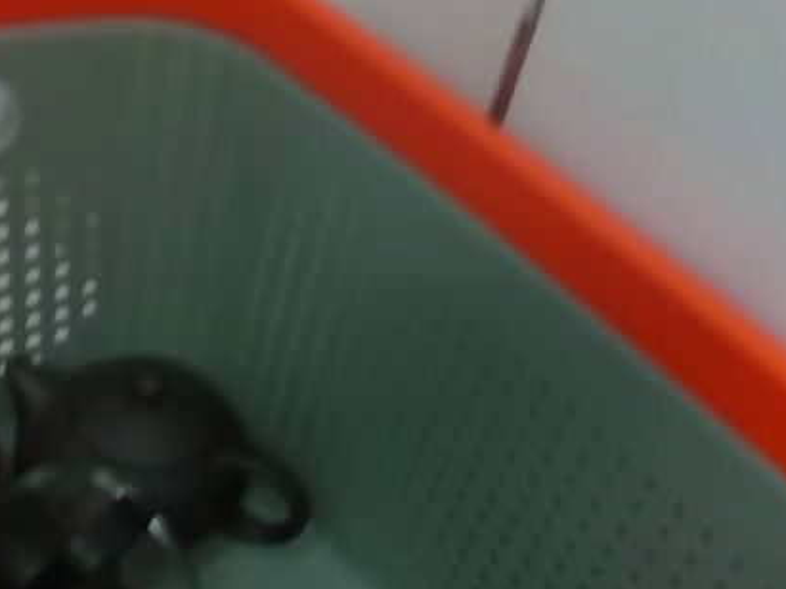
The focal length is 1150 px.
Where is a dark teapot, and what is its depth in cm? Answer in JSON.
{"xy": [144, 419], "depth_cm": 39.4}
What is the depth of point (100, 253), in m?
0.398
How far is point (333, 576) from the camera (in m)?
0.423
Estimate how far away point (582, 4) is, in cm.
30.4
